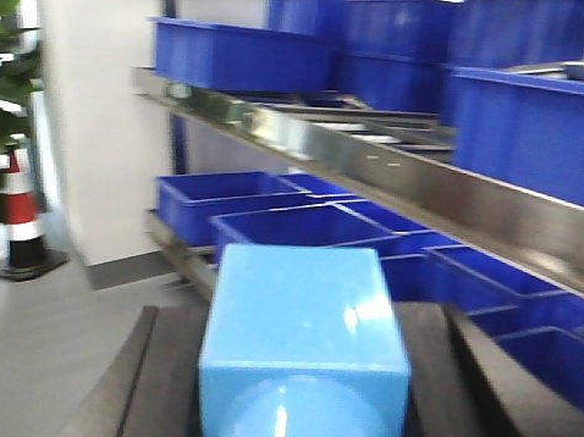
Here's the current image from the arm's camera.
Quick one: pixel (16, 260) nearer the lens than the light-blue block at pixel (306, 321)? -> No
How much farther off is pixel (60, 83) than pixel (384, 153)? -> It's 1.40 meters deeper.
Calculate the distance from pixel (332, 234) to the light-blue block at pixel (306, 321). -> It comes to 2.06 meters.
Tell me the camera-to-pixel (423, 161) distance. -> I'd say 0.87 meters.
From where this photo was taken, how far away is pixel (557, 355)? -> Its depth is about 1.40 meters.
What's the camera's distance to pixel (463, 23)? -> The camera is 1.24 meters from pixel (463, 23).
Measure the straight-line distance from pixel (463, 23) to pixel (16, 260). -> The distance is about 2.30 meters.
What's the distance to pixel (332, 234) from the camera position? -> The camera is 2.15 meters from pixel (332, 234).
